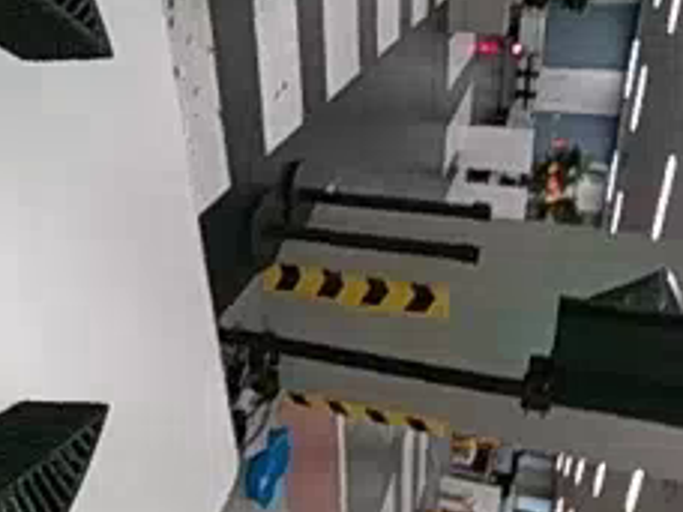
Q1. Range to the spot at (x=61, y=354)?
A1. 51.6 centimeters.

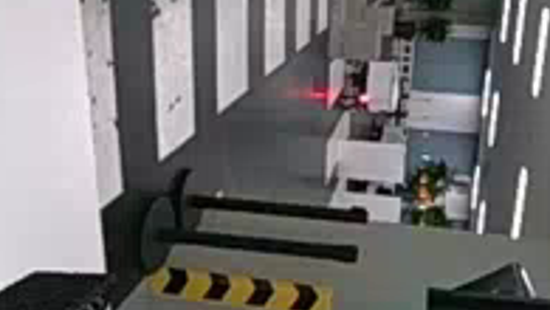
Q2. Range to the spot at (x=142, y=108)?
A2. 252.6 centimeters.

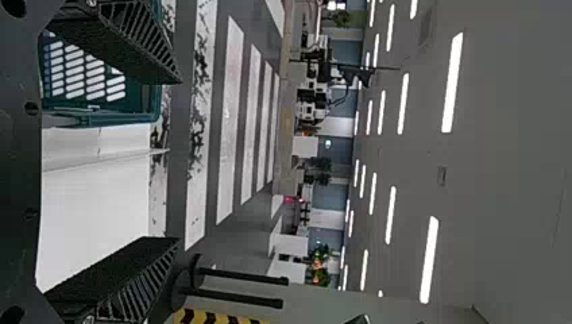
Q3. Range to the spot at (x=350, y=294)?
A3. 295.5 centimeters.

